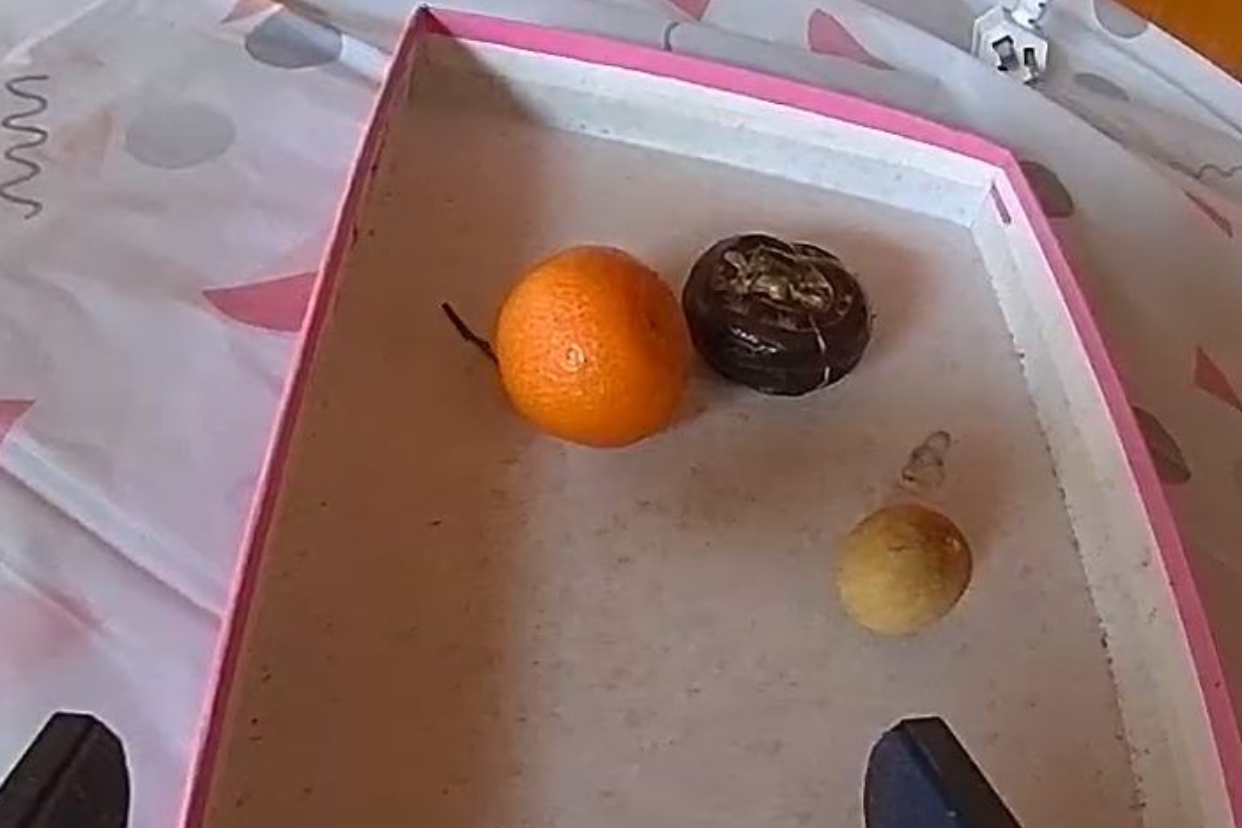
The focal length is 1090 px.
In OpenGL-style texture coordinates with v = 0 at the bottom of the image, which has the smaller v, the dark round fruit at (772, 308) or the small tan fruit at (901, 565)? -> the small tan fruit
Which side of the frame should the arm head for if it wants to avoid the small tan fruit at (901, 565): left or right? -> left
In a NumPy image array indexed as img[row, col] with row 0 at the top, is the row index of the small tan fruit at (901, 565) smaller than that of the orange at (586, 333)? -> no
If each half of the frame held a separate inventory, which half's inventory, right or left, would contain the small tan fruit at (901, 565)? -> right
